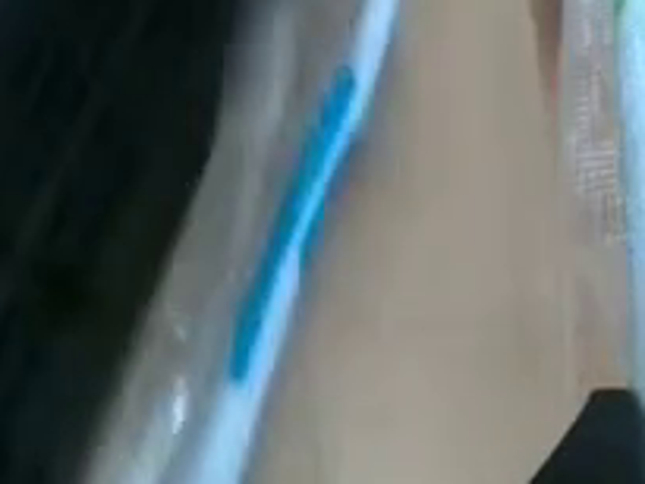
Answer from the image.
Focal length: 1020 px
Estimate, in the real 3D scene, the distance from the point at (x=567, y=215) to the point at (x=209, y=48). Measure in inches. Format: JSON
Answer:
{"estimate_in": 2.8}
20 inches — is the point at (x=523, y=23) closer than that to the camera? Format: JSON
Answer:
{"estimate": true}
Determine the distance from the point at (x=73, y=381) to the point at (x=278, y=356). Measure in inches. Format: JSON
Answer:
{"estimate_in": 1.2}
